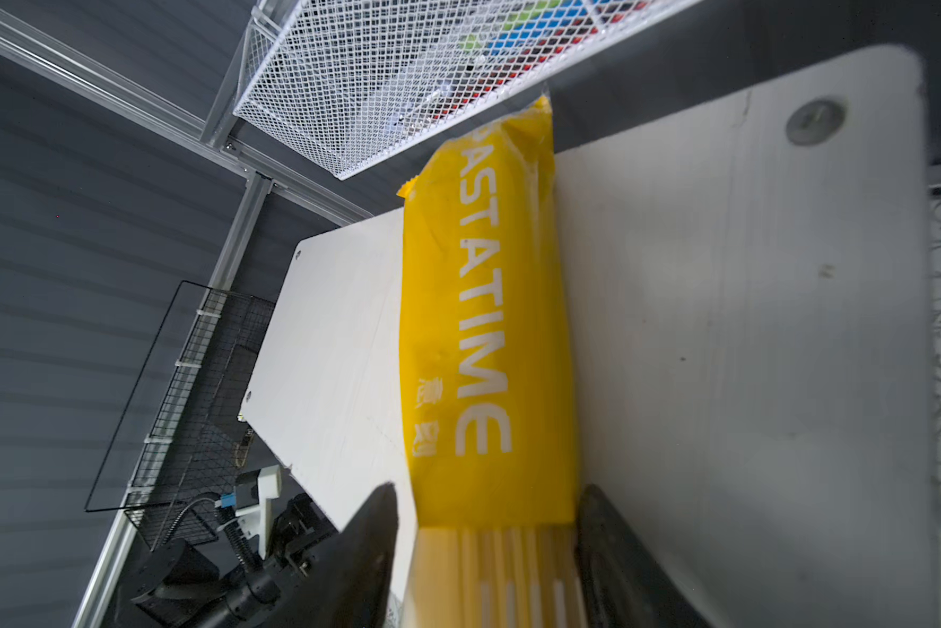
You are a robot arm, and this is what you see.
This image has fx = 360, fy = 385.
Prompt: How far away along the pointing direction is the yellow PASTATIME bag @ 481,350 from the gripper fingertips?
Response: That'd be 2.6 cm.

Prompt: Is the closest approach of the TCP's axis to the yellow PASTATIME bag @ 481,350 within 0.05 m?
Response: yes

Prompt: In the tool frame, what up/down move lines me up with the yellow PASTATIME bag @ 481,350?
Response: Move the gripper 2.9 cm up.

